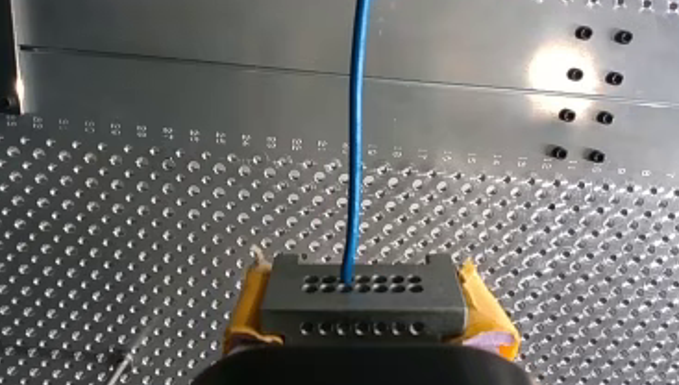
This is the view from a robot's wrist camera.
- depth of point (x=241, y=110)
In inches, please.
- Roughly 17.0 inches from the viewpoint.
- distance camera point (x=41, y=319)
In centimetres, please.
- Maybe 48.6 centimetres.
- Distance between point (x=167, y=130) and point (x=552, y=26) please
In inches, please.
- Estimated: 11.8 inches.
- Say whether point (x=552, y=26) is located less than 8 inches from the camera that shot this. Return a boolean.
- false
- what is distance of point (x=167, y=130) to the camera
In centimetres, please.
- Looks like 43.8 centimetres.
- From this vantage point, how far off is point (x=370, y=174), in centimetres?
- I'd say 44.6 centimetres.
